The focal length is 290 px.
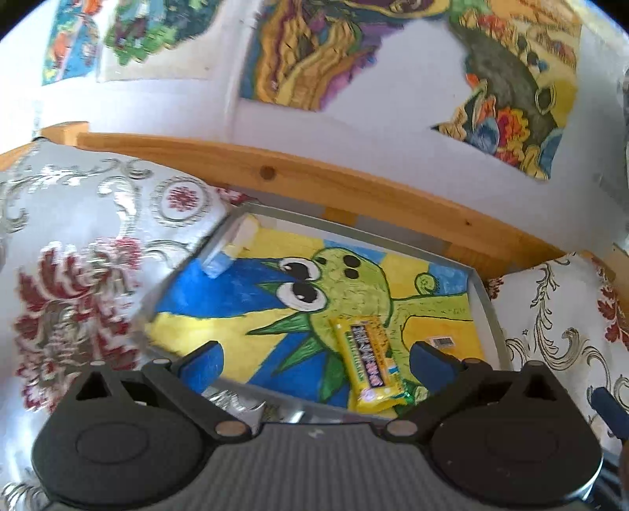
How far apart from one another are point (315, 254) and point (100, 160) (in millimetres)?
307

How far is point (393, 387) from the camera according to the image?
24.6cm

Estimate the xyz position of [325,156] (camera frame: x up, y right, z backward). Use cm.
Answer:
(17.5, 1.2, -41.5)

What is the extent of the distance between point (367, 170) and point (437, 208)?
0.403 ft

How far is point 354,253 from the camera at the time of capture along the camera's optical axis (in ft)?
1.312

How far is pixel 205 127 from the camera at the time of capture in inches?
15.68

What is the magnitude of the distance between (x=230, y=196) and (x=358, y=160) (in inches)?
7.72

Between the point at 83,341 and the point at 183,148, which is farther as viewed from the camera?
the point at 183,148

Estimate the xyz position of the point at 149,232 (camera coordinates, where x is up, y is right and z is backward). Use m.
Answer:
(0.042, -0.174, -0.264)

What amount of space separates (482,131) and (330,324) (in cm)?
37.0

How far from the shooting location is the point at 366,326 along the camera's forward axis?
0.968 ft

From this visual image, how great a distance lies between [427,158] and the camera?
39.9 centimetres

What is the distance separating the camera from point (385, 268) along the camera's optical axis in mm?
392

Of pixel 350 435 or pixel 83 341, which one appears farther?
pixel 83 341

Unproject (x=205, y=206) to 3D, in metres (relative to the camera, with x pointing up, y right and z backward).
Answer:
(0.078, -0.132, -0.320)

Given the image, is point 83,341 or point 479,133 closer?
point 83,341

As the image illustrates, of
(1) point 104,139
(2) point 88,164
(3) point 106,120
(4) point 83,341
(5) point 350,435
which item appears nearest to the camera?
(5) point 350,435

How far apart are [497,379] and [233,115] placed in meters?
0.456

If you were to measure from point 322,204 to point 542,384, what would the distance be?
35.1cm

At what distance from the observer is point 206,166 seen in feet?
1.196

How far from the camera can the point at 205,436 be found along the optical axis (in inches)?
2.22

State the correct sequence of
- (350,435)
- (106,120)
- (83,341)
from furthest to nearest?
(106,120)
(83,341)
(350,435)

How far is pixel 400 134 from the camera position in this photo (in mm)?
386
